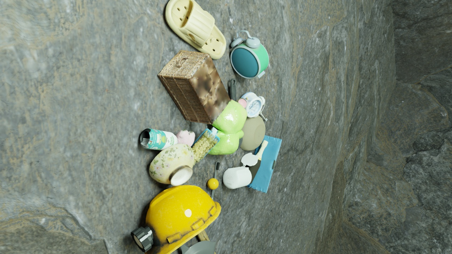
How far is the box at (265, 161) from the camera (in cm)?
135.6
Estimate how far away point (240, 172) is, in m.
1.198
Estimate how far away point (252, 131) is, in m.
1.256
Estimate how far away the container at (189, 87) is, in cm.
92.9
